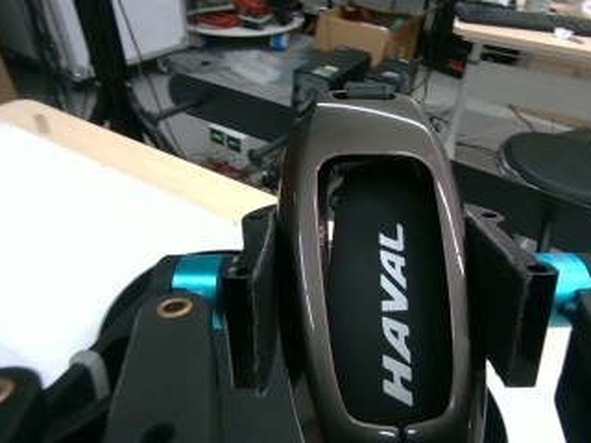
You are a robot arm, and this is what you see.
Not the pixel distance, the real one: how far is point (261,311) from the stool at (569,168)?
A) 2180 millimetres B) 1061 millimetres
B
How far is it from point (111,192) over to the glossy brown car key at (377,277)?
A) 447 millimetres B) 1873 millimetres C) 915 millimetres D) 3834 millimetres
A
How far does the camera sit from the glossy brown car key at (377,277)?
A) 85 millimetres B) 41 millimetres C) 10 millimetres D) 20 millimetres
A
